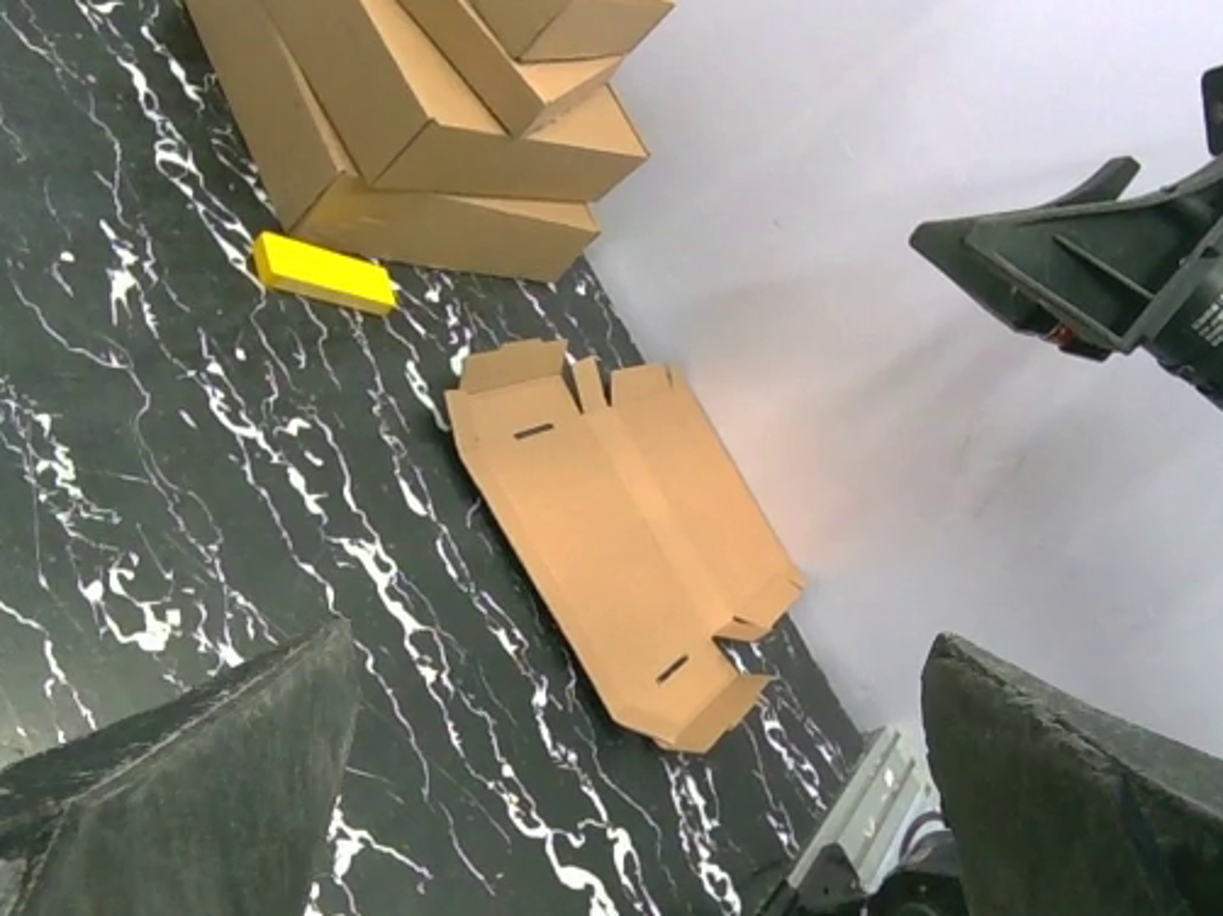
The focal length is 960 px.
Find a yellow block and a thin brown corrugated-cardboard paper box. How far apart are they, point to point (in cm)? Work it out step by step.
Yellow block: pixel (303, 269), depth: about 55.9 cm
Thin brown corrugated-cardboard paper box: pixel (415, 132), depth: about 53.3 cm
Difference in the image plane: about 10.0 cm
Depth difference = 55.9 - 53.3 = 2.6 cm
Distance = sqrt(difference in the image plane^2 + depth difference^2) = sqrt(10.0^2 + 2.6^2) = 10.3 cm
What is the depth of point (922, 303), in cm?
79.0
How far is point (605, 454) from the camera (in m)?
0.740
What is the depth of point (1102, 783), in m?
0.089
